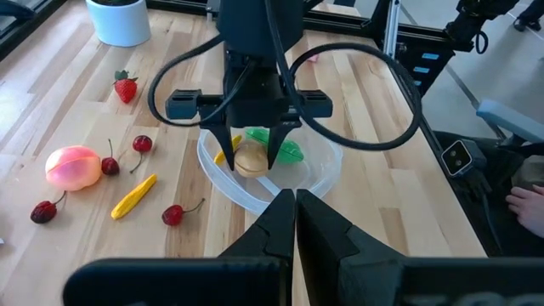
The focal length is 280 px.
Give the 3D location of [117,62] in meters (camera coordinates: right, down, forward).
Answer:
(-0.284, -0.170, 0.495)

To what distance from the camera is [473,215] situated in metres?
0.392

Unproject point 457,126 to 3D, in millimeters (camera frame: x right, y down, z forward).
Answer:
(1252, -203, 1862)

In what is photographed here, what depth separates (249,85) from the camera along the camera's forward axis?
0.849 feet

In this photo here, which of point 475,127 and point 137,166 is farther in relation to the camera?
point 475,127

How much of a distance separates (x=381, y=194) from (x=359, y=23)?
51.6 centimetres

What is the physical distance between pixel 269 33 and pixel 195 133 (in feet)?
0.793

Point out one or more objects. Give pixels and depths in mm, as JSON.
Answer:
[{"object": "tub", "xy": [327, 173], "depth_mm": 402}]

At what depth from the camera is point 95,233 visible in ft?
0.993

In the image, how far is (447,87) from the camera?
2165mm

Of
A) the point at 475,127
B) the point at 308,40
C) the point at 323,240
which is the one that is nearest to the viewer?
the point at 323,240

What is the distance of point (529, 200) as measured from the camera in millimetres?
375

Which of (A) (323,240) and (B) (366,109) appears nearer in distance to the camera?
(A) (323,240)

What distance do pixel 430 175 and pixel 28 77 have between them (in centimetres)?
66.0

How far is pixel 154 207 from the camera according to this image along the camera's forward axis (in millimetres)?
332

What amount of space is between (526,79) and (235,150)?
318.0 cm

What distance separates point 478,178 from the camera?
396 mm

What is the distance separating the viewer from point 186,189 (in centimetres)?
35.4
